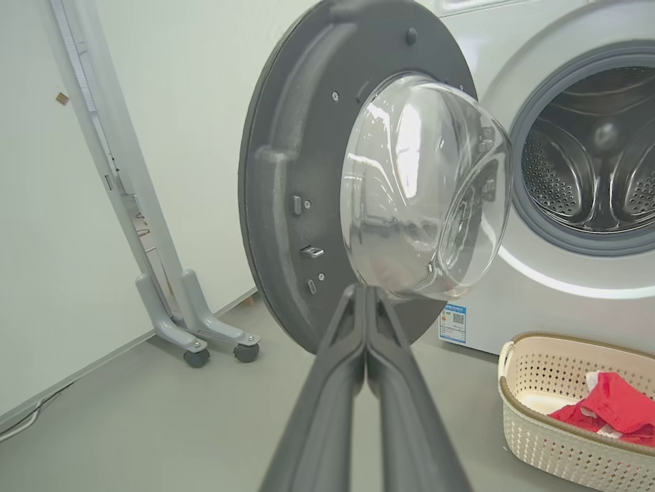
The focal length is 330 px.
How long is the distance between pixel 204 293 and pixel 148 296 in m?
0.14

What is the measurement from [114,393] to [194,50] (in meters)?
0.77

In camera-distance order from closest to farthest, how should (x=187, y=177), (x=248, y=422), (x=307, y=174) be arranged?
(x=307, y=174) → (x=248, y=422) → (x=187, y=177)

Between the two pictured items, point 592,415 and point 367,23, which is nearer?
point 367,23

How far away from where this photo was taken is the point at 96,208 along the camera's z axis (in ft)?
2.80

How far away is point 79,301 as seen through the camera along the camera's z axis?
0.84 metres

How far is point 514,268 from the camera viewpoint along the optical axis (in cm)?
60.3

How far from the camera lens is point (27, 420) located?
643 millimetres

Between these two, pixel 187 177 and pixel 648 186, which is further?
pixel 187 177

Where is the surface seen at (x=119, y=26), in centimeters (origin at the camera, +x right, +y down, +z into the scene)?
(-42.4, -44.7, 73.6)

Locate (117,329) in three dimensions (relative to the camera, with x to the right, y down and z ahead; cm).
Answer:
(-53.2, 21.2, 90.2)

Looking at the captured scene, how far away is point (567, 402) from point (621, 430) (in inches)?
6.05

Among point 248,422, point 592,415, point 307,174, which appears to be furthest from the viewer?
point 248,422

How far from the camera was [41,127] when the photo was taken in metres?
0.76

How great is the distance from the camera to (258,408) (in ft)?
2.02

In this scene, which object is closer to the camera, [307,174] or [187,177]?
[307,174]

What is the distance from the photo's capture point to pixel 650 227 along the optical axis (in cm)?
46.2

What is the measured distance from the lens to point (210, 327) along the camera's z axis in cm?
85.2

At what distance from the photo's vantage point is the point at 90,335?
2.820 ft

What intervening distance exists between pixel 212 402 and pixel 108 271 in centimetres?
46.1

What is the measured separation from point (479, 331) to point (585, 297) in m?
0.22

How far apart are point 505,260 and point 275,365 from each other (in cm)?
51.1

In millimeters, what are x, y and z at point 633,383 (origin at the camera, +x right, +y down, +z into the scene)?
(517, 233, 483)
